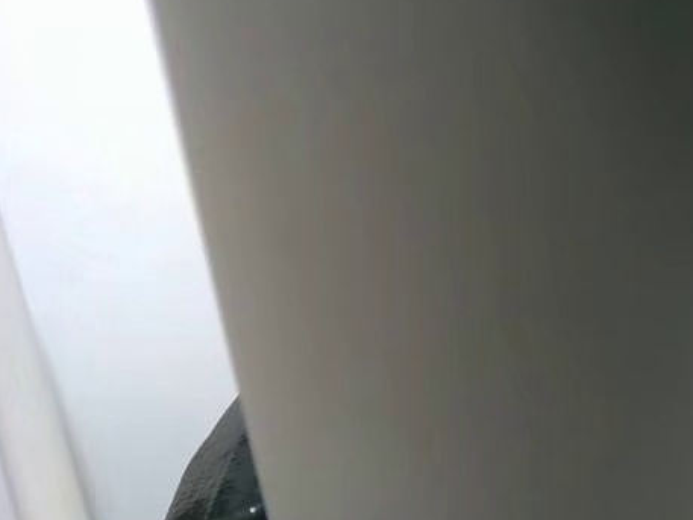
Operator: Find out if point (516,152) is farther than 0.086 m from the camera
(Y/N)
Robot: N
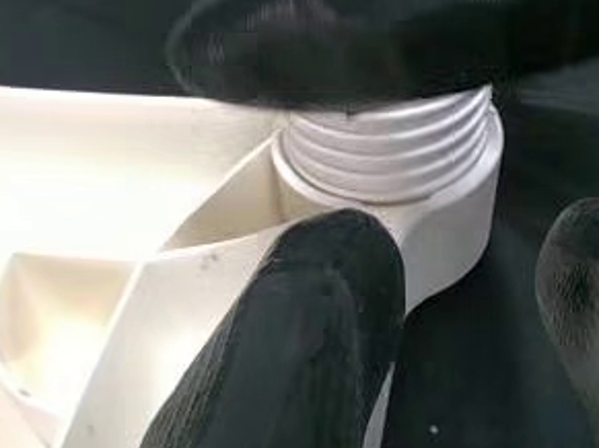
Operator: Find out if point (523,364) is farther than 0.1 m from the camera
(Y/N)
Robot: Y
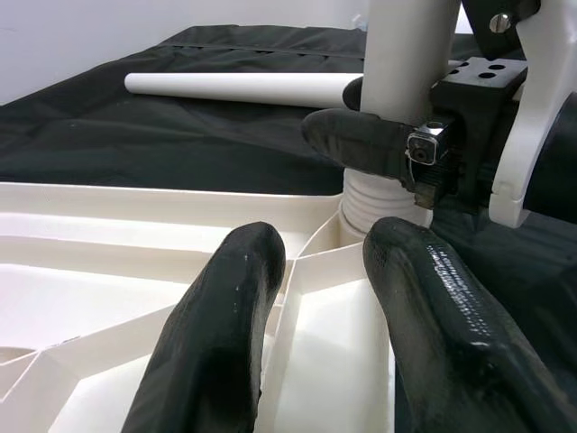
Operator: Find out if point (202,108) is farther than 0.2 m from the camera
(Y/N)
Robot: Y
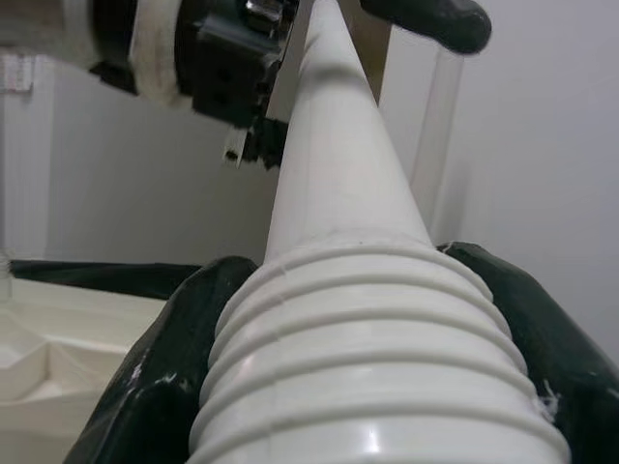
Operator: Find out if point (480,252) is farther than 0.05 m from the camera
(Y/N)
Robot: Y
